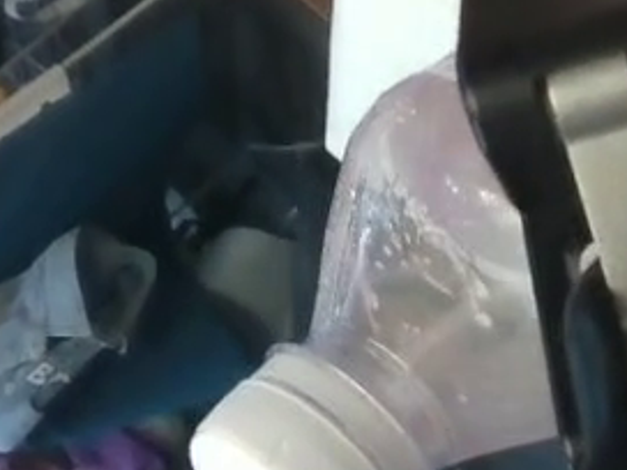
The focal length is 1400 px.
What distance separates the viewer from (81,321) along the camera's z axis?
198.1cm

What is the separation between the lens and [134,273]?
2.12m

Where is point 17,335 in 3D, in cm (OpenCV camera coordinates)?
(-40.5, 14.0, 201.1)

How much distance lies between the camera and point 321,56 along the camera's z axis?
242.7cm

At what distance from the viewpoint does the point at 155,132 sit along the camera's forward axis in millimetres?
2252

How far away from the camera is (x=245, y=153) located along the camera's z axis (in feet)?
9.44

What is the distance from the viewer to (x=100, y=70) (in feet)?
7.15

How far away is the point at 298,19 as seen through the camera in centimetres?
239.7

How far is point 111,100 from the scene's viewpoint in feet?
7.10

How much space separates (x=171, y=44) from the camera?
2202 millimetres

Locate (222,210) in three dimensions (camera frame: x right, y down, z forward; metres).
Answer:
(-0.177, -0.047, 2.804)

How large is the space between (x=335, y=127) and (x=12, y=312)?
1.43 metres

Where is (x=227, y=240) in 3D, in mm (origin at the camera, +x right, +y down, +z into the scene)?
(-139, 10, 2313)
